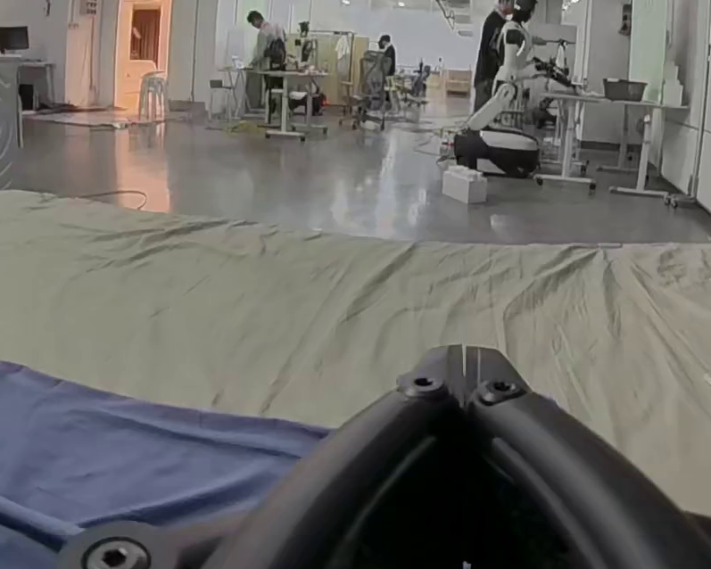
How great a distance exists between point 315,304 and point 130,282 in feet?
1.03

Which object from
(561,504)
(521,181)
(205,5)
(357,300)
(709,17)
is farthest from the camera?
(205,5)

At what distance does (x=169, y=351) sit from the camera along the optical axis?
63.5 cm

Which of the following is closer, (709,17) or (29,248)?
(29,248)

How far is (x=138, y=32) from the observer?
679.6cm

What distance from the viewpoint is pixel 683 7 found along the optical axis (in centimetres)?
292.0

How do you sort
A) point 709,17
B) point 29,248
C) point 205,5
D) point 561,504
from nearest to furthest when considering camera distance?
point 561,504 < point 29,248 < point 709,17 < point 205,5

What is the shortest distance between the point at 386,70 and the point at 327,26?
131.6 cm

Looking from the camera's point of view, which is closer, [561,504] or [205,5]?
[561,504]

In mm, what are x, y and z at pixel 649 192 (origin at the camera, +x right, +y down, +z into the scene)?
(2225, -615, 3359)

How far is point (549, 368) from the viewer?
60.3cm

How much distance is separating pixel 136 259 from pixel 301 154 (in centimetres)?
401.5

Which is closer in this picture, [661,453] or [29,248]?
[661,453]

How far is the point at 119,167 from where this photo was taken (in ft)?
13.28

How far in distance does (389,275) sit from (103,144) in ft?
16.73

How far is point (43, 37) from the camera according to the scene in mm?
6159

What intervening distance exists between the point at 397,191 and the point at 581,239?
4.654 ft

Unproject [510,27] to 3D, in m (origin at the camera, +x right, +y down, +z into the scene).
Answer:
(1.228, -2.063, 3.576)

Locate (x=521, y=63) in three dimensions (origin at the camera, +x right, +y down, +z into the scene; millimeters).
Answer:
(1331, -1772, 3666)

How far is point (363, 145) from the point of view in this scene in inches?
207.42

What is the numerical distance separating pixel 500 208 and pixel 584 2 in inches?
139.37

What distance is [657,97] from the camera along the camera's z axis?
3.04m

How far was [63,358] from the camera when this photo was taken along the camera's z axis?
1.926 feet
